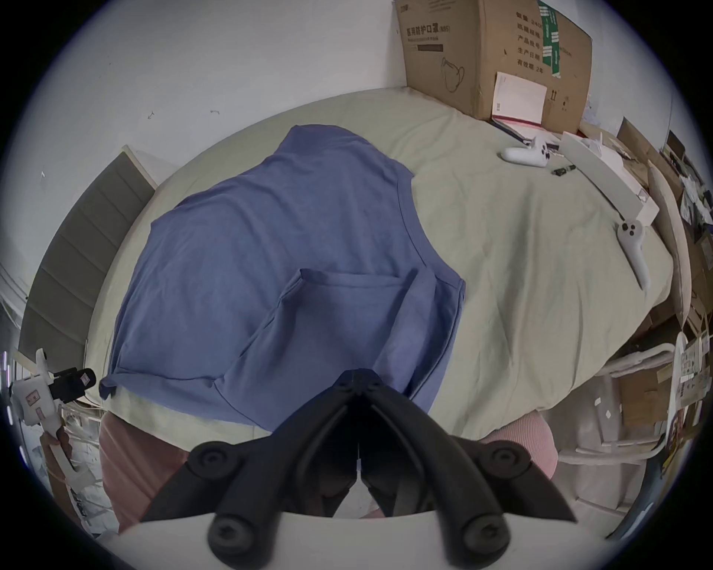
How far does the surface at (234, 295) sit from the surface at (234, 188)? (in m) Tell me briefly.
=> About 0.245 meters, straight-line.
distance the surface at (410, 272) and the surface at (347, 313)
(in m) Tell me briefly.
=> That's roughly 0.072 meters.
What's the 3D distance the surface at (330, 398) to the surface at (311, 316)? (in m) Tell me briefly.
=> Roughly 0.120 meters.
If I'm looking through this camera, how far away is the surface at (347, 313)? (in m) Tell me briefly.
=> About 0.188 meters from the camera.
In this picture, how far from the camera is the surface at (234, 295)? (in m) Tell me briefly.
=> Roughly 0.222 meters.
